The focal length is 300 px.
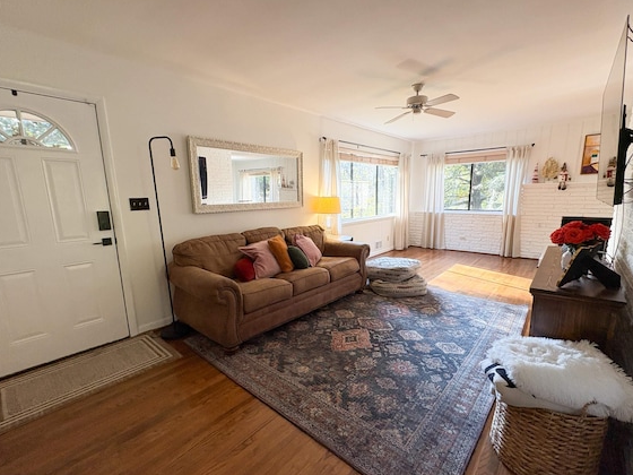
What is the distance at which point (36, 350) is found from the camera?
2269 mm

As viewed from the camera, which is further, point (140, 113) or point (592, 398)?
point (140, 113)

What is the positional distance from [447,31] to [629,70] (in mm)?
2110

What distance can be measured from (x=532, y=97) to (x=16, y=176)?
16.9ft

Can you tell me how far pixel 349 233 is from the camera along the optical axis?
533 centimetres

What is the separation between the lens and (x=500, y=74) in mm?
2929

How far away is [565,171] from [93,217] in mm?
6674

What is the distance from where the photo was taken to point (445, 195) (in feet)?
21.3

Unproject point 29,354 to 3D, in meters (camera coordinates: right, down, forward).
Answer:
(-2.19, 0.90, 2.24)

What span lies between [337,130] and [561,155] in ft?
12.7

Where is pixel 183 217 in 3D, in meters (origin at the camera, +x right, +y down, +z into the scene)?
(-1.35, -0.19, 3.05)

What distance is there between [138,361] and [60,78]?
2.23 m

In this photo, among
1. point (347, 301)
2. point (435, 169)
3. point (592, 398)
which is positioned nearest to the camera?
point (592, 398)

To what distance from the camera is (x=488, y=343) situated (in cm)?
251

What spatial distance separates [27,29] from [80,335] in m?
2.27

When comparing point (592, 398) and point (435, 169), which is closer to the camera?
point (592, 398)

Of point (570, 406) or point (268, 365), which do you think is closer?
point (570, 406)

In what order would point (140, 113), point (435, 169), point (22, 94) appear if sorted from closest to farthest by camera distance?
point (22, 94), point (140, 113), point (435, 169)

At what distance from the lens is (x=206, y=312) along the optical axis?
8.22ft

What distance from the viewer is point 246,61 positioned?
262 centimetres

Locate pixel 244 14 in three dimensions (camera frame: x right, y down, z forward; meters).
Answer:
(-0.45, -1.40, 1.94)

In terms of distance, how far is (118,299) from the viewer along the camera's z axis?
2.65m

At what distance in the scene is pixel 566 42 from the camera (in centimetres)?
231
